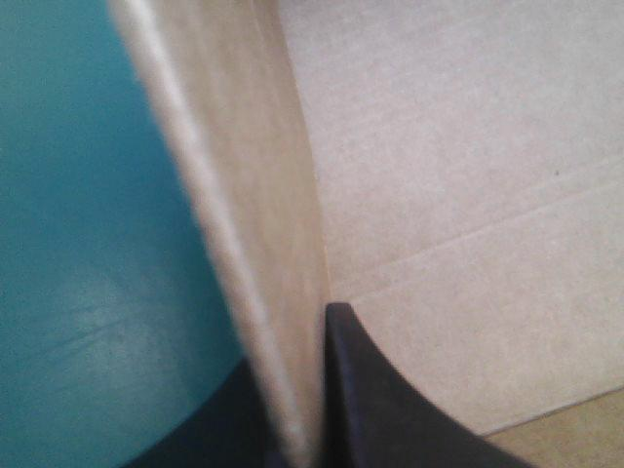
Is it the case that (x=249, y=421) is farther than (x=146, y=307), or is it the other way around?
(x=146, y=307)

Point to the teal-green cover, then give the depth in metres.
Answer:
[79,245], 0.187 metres

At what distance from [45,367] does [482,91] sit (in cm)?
19.9

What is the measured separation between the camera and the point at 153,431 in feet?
0.640

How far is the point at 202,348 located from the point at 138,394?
0.032 meters

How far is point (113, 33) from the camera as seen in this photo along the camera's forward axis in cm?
17.6

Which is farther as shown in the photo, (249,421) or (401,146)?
(401,146)

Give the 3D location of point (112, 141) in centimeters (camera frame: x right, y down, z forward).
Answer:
(-7.3, -2.6, 18.2)

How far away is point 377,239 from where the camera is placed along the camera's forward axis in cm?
18.6

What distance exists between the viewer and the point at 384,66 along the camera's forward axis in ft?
0.587

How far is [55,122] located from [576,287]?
208mm

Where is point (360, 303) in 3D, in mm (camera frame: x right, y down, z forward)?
(20, 37, 189)

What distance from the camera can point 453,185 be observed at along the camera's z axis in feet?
0.603

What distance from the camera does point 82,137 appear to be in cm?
18.2

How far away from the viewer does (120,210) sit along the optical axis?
185 mm

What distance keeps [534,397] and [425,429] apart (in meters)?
0.154

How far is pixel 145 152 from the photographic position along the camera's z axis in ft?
0.596
